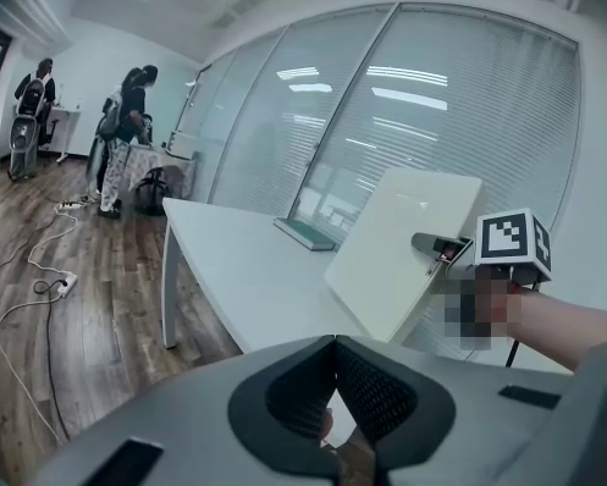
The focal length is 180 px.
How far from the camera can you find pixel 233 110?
152.9cm

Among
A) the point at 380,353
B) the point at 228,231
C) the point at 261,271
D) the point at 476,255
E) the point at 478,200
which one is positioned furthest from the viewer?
the point at 228,231

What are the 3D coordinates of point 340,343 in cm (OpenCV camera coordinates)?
(1.9, 5.7, 9.5)

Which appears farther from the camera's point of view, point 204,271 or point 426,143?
point 426,143

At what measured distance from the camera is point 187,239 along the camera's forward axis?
41.6 cm

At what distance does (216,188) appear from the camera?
63.58 inches

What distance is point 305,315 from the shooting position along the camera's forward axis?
33.6cm

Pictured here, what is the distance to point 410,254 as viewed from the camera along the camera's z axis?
0.283 metres

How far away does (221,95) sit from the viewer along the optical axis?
1.780m

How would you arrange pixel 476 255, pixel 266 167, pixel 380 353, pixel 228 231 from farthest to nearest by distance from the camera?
pixel 266 167
pixel 228 231
pixel 476 255
pixel 380 353

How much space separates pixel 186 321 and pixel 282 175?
1.037 meters

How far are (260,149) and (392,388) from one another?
1.401m

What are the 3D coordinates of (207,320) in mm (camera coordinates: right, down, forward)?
(-610, 474, 1062)

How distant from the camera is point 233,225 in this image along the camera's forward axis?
628 millimetres

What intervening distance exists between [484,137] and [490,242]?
66.6cm

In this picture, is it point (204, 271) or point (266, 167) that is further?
point (266, 167)

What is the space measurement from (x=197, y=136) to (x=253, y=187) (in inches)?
67.15

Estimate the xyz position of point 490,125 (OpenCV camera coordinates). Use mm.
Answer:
(682, -463, 410)

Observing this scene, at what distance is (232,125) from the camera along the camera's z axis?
4.951 ft

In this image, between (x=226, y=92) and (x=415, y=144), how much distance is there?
215.2 centimetres

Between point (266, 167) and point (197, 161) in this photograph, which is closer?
point (266, 167)

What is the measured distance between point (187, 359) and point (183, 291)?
21.36 inches

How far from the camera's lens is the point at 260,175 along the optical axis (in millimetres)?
1196
